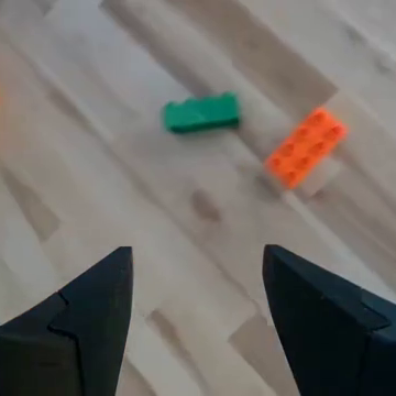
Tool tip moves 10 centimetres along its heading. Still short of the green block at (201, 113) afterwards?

yes

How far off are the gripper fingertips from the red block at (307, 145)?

217 millimetres

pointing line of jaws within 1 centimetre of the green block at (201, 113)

no

